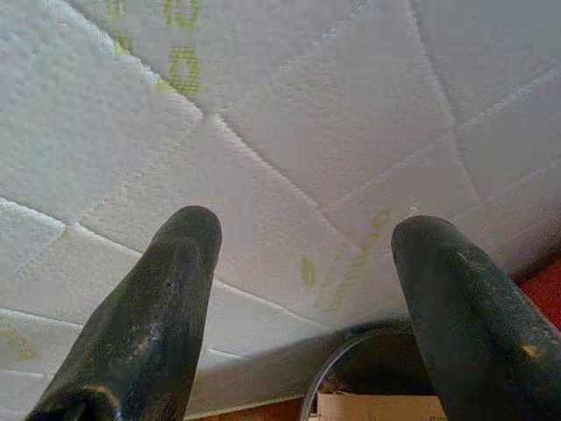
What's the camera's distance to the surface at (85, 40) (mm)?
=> roughly 124 millimeters
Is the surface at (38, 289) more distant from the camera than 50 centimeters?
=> no
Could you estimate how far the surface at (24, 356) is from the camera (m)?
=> roughly 0.280 meters
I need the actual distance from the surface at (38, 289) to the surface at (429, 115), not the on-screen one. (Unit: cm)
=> roughly 25.6 centimeters
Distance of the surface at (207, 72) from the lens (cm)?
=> roughly 14.3 centimeters
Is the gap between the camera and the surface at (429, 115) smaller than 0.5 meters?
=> yes
